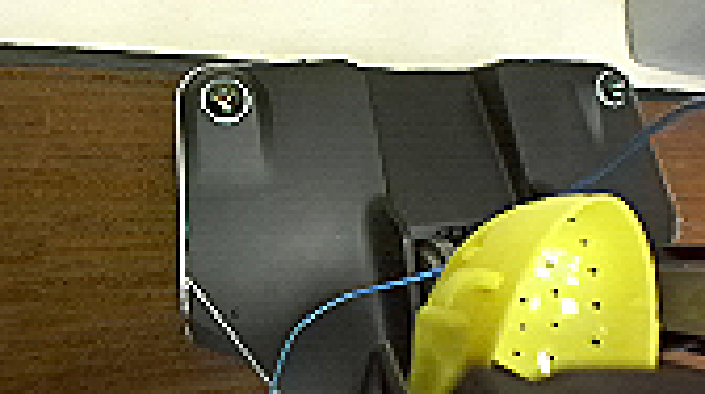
(1) Which is closer: point (606, 349), point (539, 194)?
Solution: point (606, 349)
(2) Can you tell how far point (337, 132) is from the camera? I need it in centimeters.
Solution: 45.5 cm
(3) Judge whether point (249, 148) lies more than 20 cm away from the camera. Yes or no?
Solution: yes
(4) Please verify whether the lens is less than 20 cm from point (211, 152). Yes or no?
Solution: no
(5) Checking: how far is point (190, 199) from my camera right now? I need it in centimeters.
Solution: 40.0 cm
(6) Checking: how far is point (522, 211) from my camera right now? I need it in centimeters.
Solution: 13.5 cm
